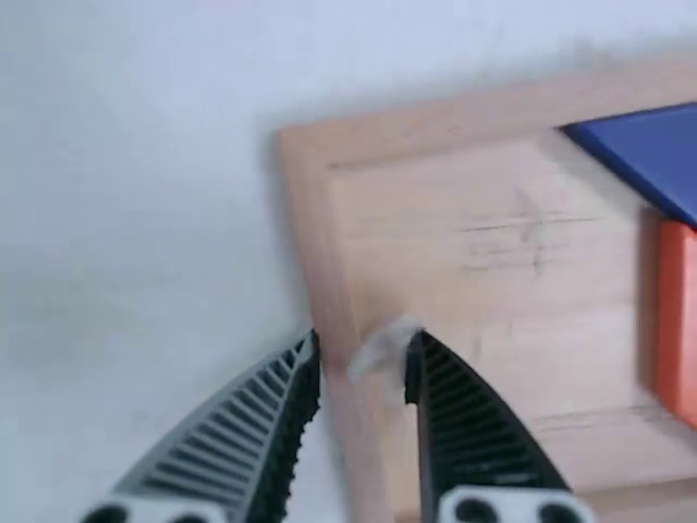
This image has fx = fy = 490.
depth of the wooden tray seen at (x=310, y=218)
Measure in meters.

0.112m

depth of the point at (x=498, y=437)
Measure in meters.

0.091m

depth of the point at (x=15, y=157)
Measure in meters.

0.107m

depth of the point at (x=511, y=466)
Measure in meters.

0.085m

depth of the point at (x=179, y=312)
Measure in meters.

0.118m

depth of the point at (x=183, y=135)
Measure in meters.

0.106m

